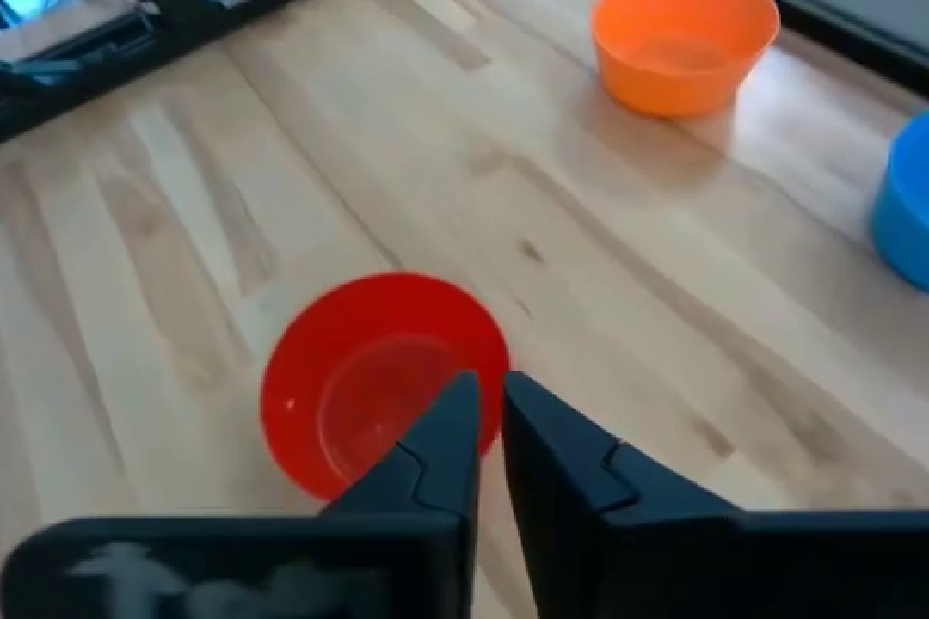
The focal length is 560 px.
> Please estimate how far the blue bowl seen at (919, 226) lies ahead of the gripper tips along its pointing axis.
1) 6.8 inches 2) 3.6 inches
1
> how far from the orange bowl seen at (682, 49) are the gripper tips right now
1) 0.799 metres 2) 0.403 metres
2
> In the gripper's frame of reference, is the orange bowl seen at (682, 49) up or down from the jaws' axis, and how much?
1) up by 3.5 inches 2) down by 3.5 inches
1
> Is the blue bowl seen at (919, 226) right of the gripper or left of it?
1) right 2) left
1
